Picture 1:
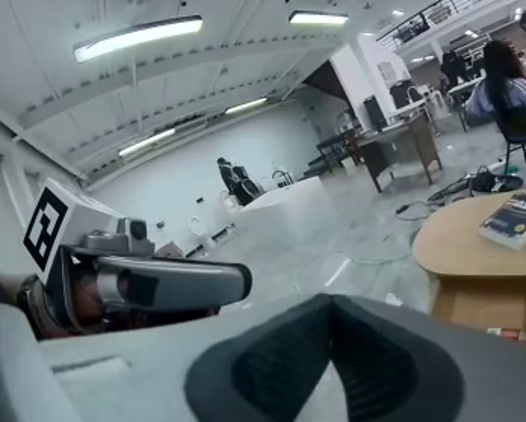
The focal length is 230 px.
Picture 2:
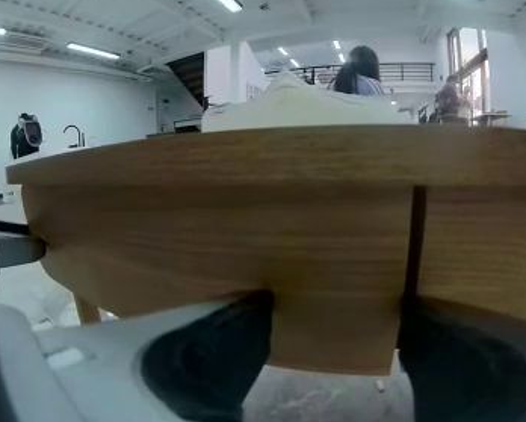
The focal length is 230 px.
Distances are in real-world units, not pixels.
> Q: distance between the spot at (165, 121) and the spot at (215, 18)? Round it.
About 346 cm, straight-line.
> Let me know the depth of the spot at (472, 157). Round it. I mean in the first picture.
Its depth is about 186 cm.
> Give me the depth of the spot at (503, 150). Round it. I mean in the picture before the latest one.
Approximately 150 cm.
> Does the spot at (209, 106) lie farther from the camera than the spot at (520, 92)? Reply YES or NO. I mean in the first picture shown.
YES.
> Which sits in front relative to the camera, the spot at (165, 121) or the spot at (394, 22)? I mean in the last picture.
The spot at (394, 22), I think.
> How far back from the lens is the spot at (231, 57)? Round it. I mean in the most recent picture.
397 cm.
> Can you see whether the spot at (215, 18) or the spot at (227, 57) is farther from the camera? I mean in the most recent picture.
The spot at (227, 57), I'd say.
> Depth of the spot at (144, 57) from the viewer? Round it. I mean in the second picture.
Depth: 458 cm.
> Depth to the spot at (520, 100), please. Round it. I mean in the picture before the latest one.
Roughly 73 cm from the viewpoint.
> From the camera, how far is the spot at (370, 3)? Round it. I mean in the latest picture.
Maybe 256 cm.
